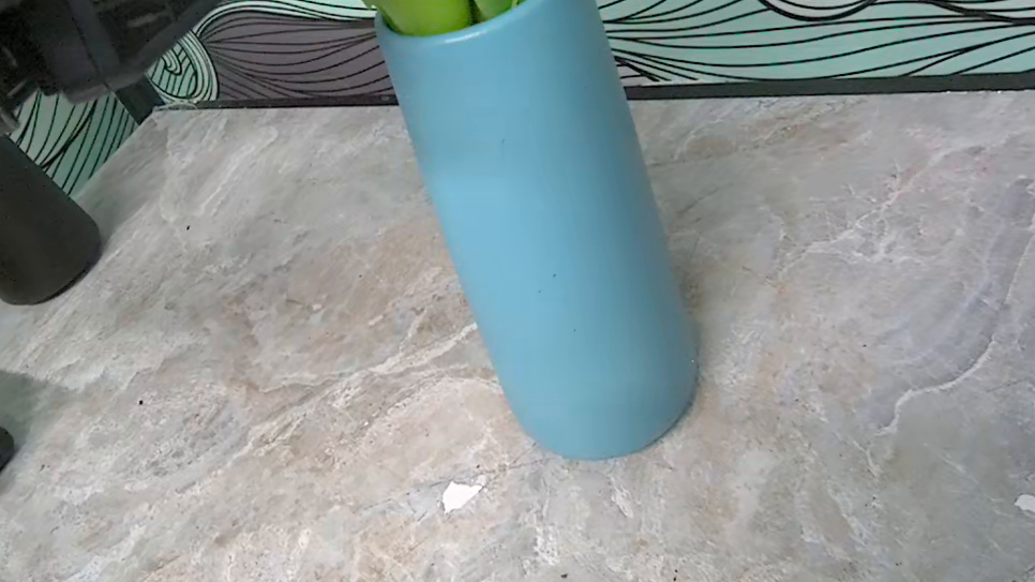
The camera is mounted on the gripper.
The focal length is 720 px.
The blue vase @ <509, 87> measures 8 centimetres across.
